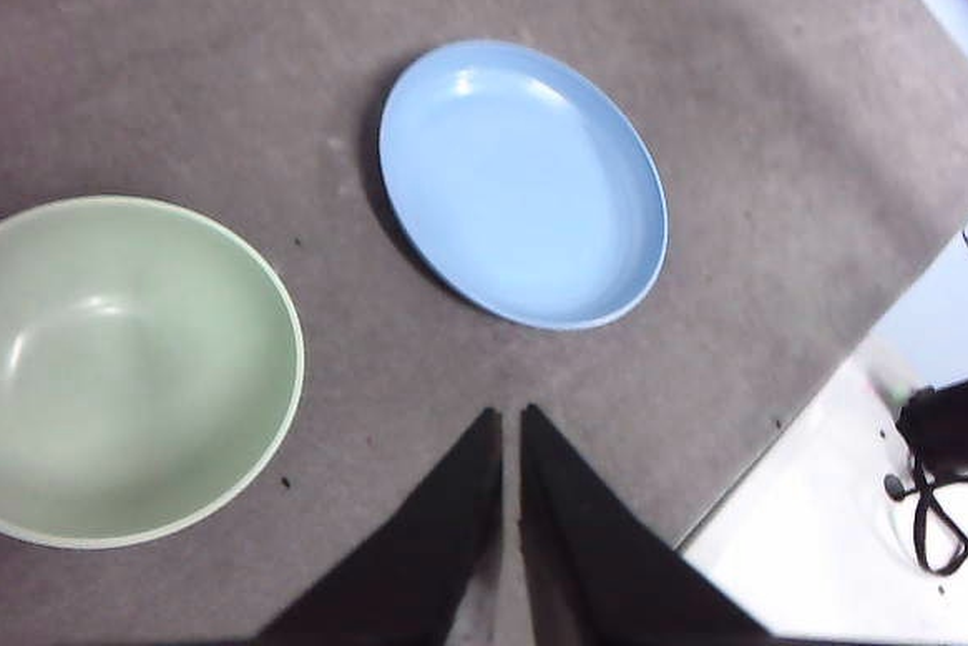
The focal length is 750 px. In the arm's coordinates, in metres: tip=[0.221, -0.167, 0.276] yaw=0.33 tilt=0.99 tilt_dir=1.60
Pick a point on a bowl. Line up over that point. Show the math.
Bowl: pixel (118, 364)
Spot straight below the gripper: (267, 614)
Gap right in the image ≈ -0.082 m
Gap up in the image ≈ 0.097 m
Image right, in the arm's axes = (cos(yaw), sin(yaw)) = (cos(0.33), sin(0.33)) = (0.946, 0.324)
Image up, in the arm's axes = (-sin(yaw), cos(yaw)) = (-0.324, 0.946)
Move = gap right × image right + gap up × image up = -0.082 × (0.946, 0.324) + 0.097 × (-0.324, 0.946) = (-0.109, 0.065) m
New position = tip + move = (0.221, -0.167) + (-0.109, 0.065) = (0.112, -0.102) m
Length of the move = √((-0.109)² + 0.065²) = 0.127 m
Lined up before moving (within 0.02 m)? 0.127 ≥ 0.02, so no
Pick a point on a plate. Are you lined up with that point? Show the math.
Plate: pixel (523, 181)
Spot straight below the gripper: (267, 614)
Gap right in the image ≈ 0.116 m
Gap up in the image ≈ 0.255 m
Image right, in the arm's axes = (cos(yaw), sin(yaw)) = (cos(0.33), sin(0.33)) = (0.946, 0.324)
Image up, in the arm's axes = (-sin(yaw), cos(yaw)) = (-0.324, 0.946)
Move = gap right × image right + gap up × image up = 0.116 × (0.946, 0.324) + 0.255 × (-0.324, 0.946) = (0.027, 0.279) m
New position = tip + move = (0.221, -0.167) + (0.027, 0.279) = (0.248, 0.112) m
Length of the move = √(0.027² + 0.279²) = 0.280 m
Lined up (within 0.02 m)? 0.280 ≥ 0.02, so no
